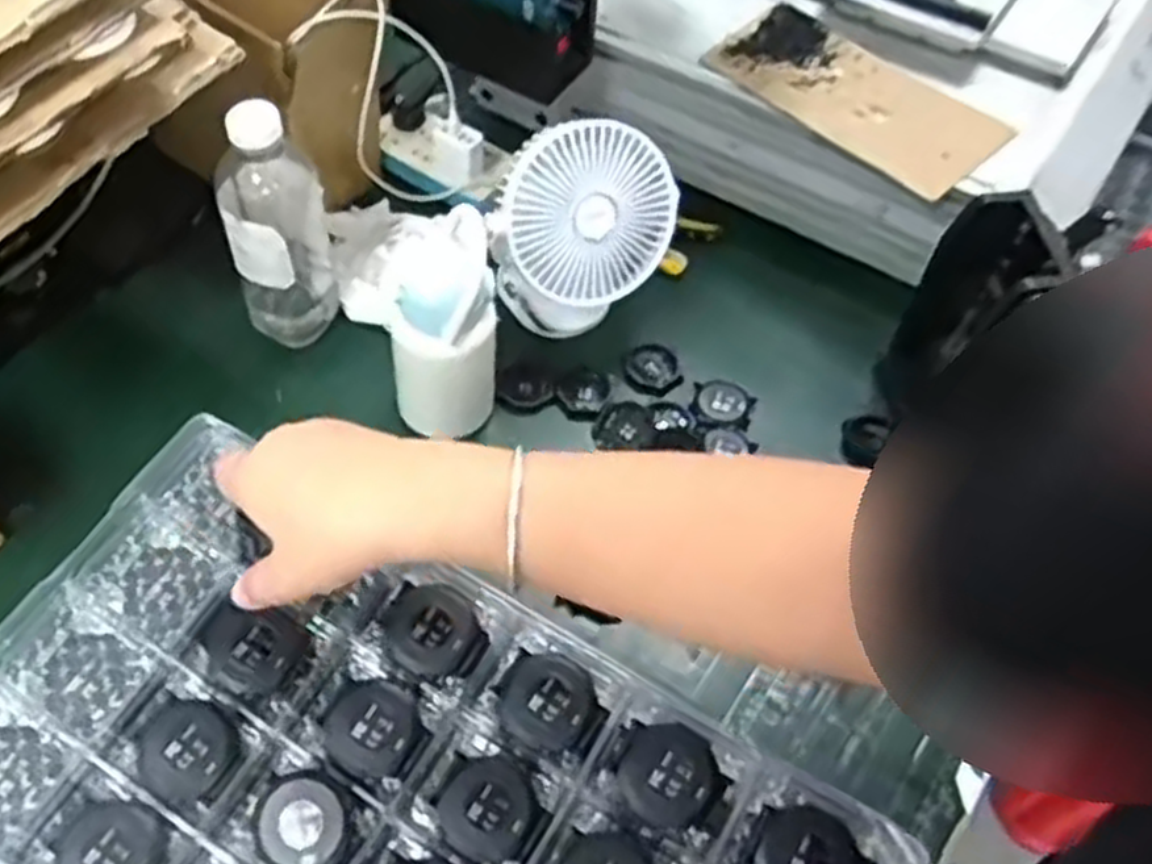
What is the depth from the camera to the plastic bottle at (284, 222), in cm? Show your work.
Opposite edges: (243, 99), (313, 343)
Real size parallel to the image plane ≈ 21.4 cm
Size in pixels = √((313 − 243)² + (343 − 99)²) = 254 px
Focal length ≈ 1020 px
Distance from the camera = focal length × real size ÷ size in pixels = 1020 × 21.4 ÷ 254 = 85.9 cm
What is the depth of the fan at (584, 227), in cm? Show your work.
Opposite edges: (580, 118), (579, 335)
Real size parallel to the image plane ≈ 18.4 cm
Size in pixels = √((580 − 579)² + (335 − 118)²) = 217 px
Distance from the camera = focal length × real size ÷ size in pixels = 1020 × 18.4 ÷ 217 = 86.5 cm
